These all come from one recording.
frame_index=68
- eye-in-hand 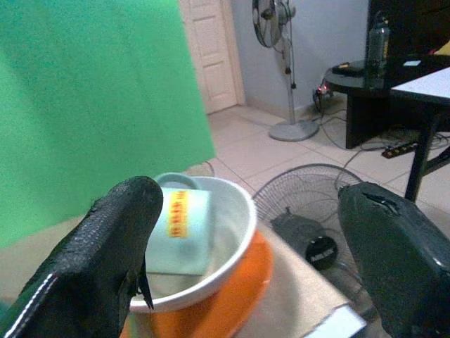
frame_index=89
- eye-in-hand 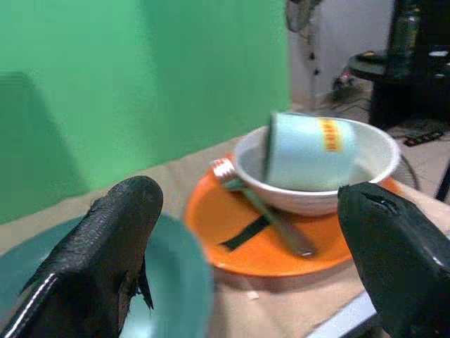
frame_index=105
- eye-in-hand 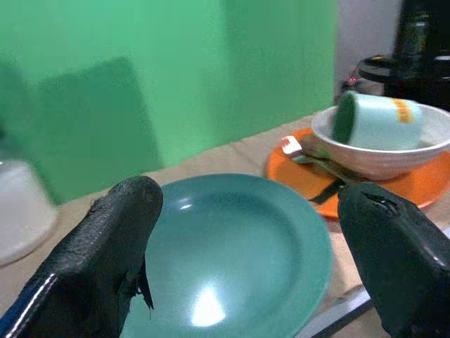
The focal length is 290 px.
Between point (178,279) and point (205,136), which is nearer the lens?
point (178,279)
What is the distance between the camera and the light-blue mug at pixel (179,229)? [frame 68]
22.9 cm
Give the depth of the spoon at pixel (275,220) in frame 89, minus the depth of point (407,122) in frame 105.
-4.8 cm
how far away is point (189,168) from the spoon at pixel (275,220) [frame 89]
19.9 cm
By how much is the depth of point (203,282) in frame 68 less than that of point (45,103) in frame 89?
15.7 cm
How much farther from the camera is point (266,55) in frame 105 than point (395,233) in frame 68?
42.8 cm
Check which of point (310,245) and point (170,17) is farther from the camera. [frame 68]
point (310,245)
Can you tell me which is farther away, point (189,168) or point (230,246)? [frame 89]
point (189,168)
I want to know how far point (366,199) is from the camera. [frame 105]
8.4 cm
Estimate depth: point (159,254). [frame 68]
22.7 cm
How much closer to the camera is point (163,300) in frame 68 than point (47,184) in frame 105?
21.9 cm
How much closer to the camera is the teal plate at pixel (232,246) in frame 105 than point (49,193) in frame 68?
9.6 cm
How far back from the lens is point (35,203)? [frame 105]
35.3 cm
